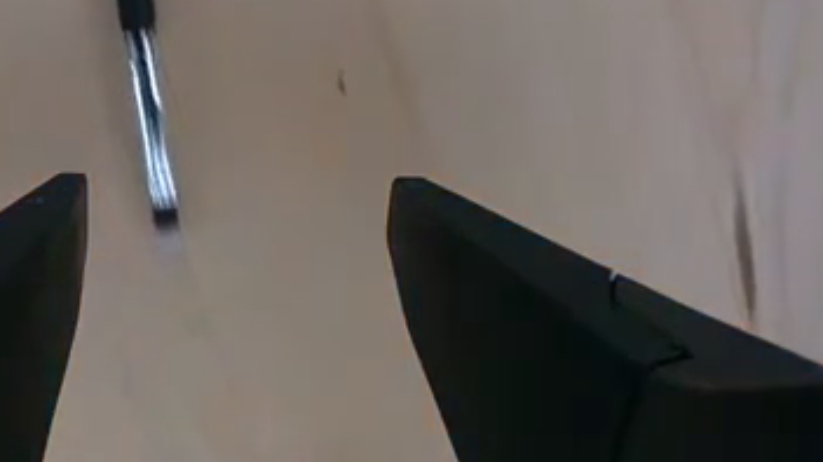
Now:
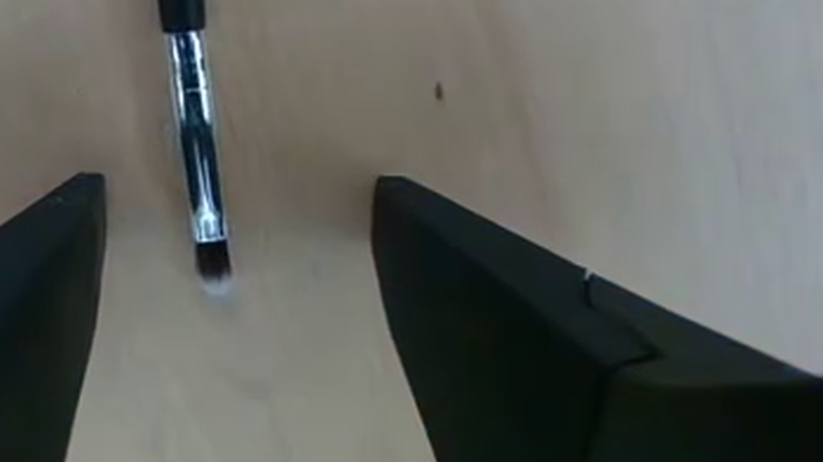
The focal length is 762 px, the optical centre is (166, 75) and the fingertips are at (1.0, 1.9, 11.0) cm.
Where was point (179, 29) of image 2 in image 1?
[134, 27]
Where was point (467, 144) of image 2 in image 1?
[364, 122]
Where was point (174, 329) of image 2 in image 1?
[137, 281]
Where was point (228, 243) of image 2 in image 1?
[178, 208]
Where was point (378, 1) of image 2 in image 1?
[289, 7]
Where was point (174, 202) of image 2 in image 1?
[134, 167]
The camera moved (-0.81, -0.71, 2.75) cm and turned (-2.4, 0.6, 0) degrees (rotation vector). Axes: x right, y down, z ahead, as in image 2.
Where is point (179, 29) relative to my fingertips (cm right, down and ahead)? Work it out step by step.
Match in image 1: (134, 27)
Lens distortion: small
Without the rotation = (134, 27) rotated by (2.4, -0.6, 0) degrees = (126, -5)
Shift in x = 126 - 179 = -53 px
Pixels from centre = 126 - 166 = -40 px
Depth = (focal length × move right - pixels from centre × move ahead) / shift = (762 × (-0.81) - (-40) × 2.75) / (-53) = (-617.22 - (-110)) / (-53) = -507.22 / (-53) = 9.6 cm
Right of the camera = (x - centre x) × depth / focal length = (179 - 166) × 9.6 / 762 = 0.2 cm
Down from the camera = (y - centre y) × depth / focal length = (29 - 75) × 9.6 / 762 = -0.6 cm
Offset = (right, down, depth) - fingertips = (0.2, -0.6, 9.6) - (1.0, 1.9, 11.0) = (-0.8, -2.5, -1.4) cm
Between the fingers? no
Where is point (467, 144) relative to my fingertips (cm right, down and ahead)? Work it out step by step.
Match in image 1: (364, 122)
Lens distortion: small
Without the rotation = (364, 122) rotated by (2.4, -0.6, 0) degrees = (355, 90)
Shift in x = 355 - 467 = -112 px
Pixels from centre = 355 - 166 = 189 px
Depth = (focal length × move right - pixels from centre × move ahead) / shift = (762 × (-0.81) - 189 × 2.75) / (-112) = (-617.22 - 519.75) / (-112) = -1136.97 / (-112) = 10.2 cm
Right of the camera = (x - centre x) × depth / focal length = (467 - 166) × 10.2 / 762 = 4.0 cm
Down from the camera = (y - centre y) × depth / focal length = (144 - 75) × 10.2 / 762 = 0.9 cm
Offset = (right, down, depth) - fingertips = (4.0, 0.9, 10.2) - (1.0, 1.9, 11.0) = (3.0, -1.0, -0.8) cm
Between the fingers? maybe
